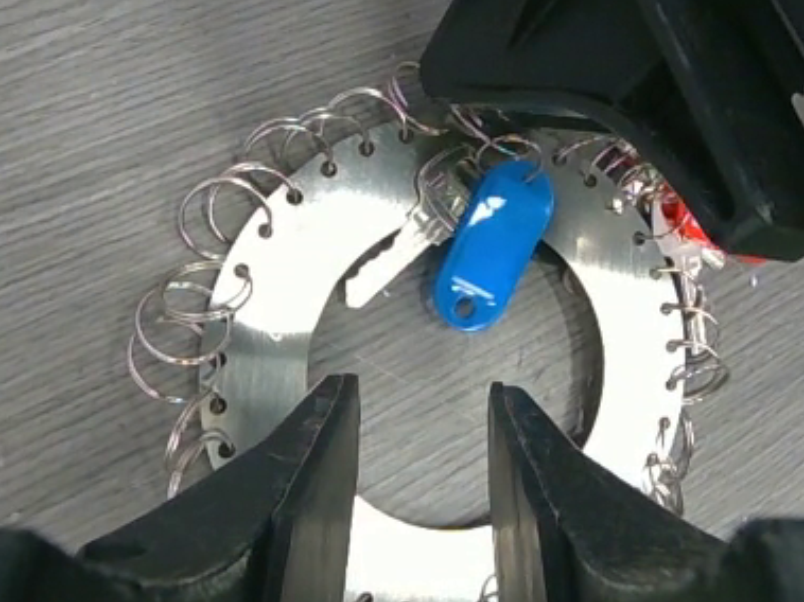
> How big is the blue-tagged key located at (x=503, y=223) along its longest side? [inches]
2.0 inches
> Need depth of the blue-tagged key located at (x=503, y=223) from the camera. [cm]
22.3 centimetres
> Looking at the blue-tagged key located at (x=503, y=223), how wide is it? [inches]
0.9 inches
